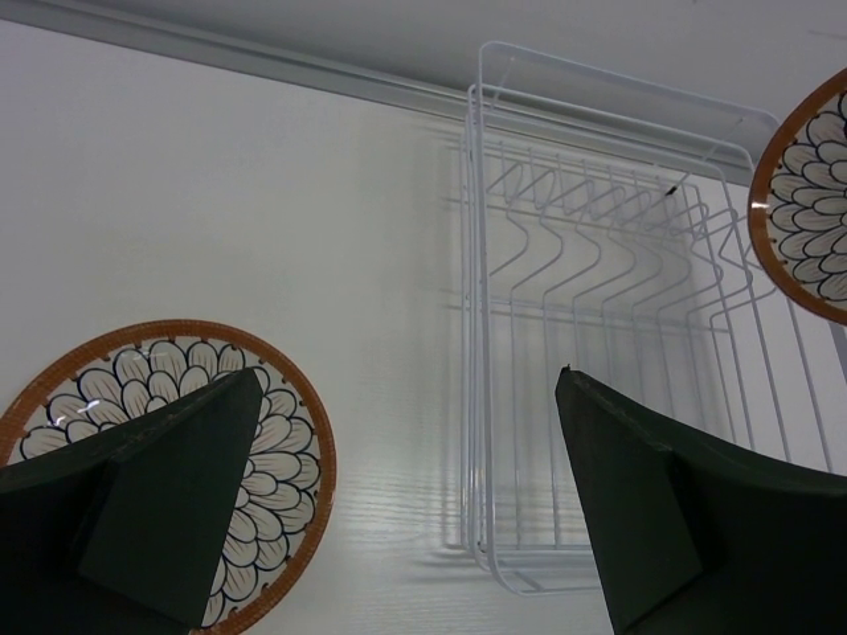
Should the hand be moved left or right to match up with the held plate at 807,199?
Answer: Going by the photo, right.
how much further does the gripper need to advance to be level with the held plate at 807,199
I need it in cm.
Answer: It's 21.8cm.
